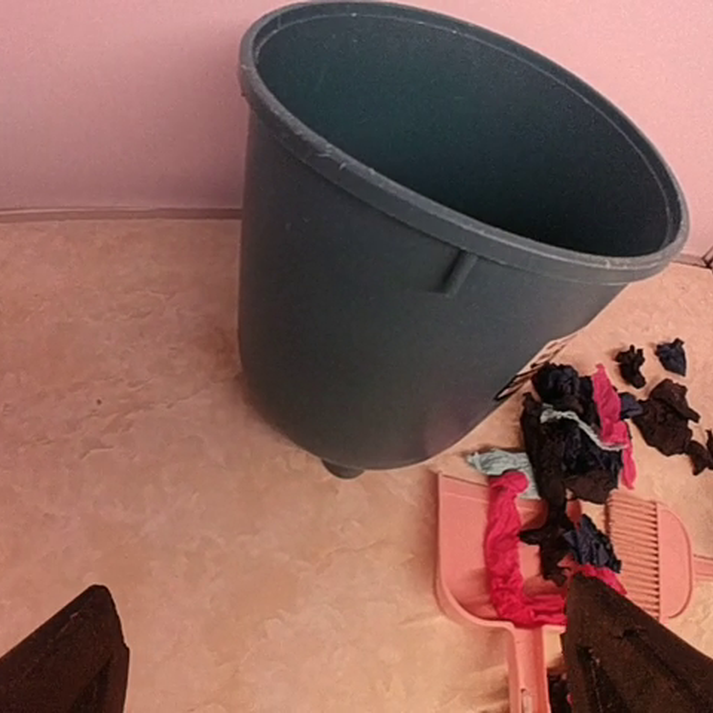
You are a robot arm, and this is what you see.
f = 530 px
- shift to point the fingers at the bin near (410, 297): Right: 2.8 cm / up: 1.8 cm.
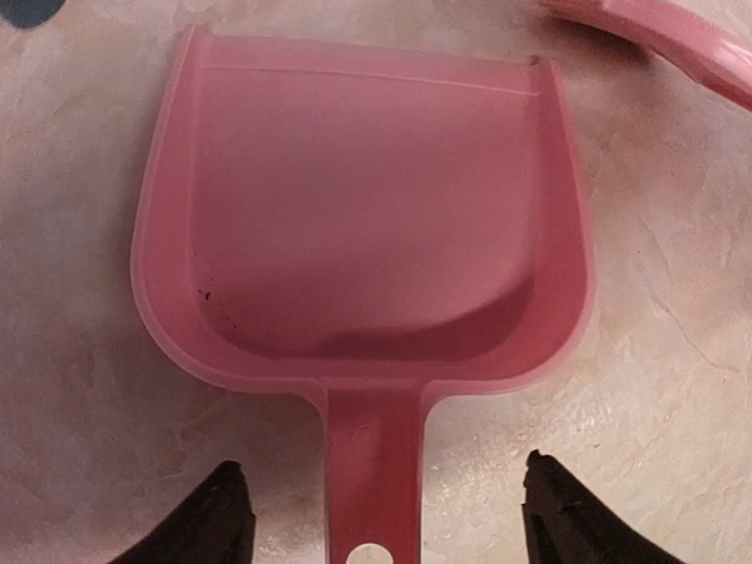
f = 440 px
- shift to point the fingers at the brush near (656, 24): Right: 7.6 cm / up: 10.6 cm.
